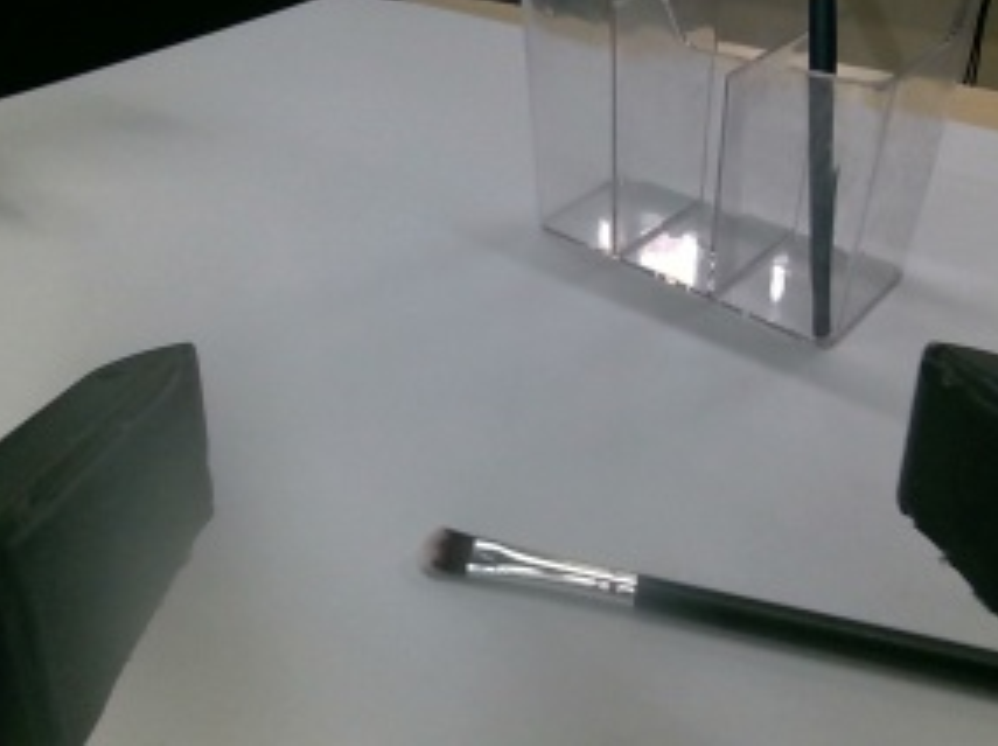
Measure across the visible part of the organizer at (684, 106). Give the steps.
Real span ≈ 12.9 cm
Edges: (535, 123), (933, 156)
Span in pixels = √((933 - 535)² + (156 - 123)²) = 399 px
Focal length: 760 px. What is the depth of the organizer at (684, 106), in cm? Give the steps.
Distance from the camera = focal length · real span / span in pixels = 760 · 12.9 / 399 = 24.6 cm
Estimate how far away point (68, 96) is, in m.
0.51
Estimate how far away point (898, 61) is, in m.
0.23
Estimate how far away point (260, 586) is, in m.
0.19
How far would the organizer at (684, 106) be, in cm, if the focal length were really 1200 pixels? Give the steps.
Distance from the camera = focal length · real span / span in pixels = 1200 · 12.9 / 399 = 38.8 cm
